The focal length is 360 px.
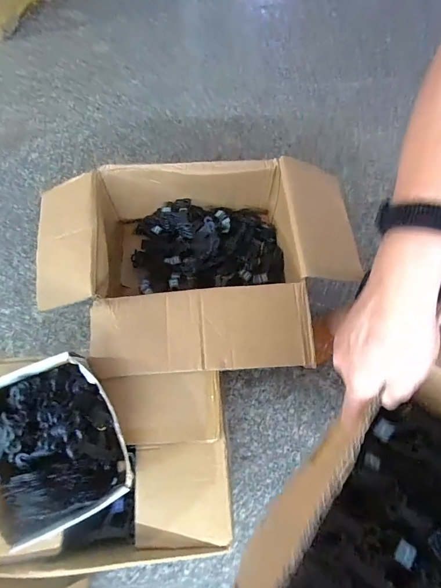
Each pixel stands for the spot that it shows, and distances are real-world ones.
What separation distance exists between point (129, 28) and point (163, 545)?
166.3 cm

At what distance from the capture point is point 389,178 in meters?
1.074

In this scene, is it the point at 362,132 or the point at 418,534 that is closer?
the point at 418,534

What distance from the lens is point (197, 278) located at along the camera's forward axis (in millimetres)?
861

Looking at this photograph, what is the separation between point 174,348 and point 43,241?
37.9 centimetres

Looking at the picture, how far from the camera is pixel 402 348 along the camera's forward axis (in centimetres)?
26.2

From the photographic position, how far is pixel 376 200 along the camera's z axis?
3.430ft

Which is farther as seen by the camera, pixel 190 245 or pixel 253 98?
pixel 253 98

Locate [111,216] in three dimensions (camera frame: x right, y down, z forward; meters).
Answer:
(-0.282, -0.200, 0.937)

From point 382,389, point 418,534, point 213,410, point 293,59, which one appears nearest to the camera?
point 382,389

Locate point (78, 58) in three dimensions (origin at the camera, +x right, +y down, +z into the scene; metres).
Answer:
(-0.512, -0.846, 1.308)

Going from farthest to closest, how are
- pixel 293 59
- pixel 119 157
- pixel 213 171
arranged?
1. pixel 293 59
2. pixel 119 157
3. pixel 213 171

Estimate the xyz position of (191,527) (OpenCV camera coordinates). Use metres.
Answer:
(-0.045, 0.367, 0.570)

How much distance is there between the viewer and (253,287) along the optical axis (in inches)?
27.02

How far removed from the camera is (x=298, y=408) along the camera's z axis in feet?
2.733

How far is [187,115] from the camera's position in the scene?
1.168 metres

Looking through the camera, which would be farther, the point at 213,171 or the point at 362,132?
the point at 362,132

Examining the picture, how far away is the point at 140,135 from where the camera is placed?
1130mm

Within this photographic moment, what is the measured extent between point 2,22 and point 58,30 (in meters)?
0.191

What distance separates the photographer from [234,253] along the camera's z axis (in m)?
0.863

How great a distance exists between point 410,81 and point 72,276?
117.9 cm

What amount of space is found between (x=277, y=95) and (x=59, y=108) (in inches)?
28.21

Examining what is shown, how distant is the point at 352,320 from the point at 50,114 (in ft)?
4.185
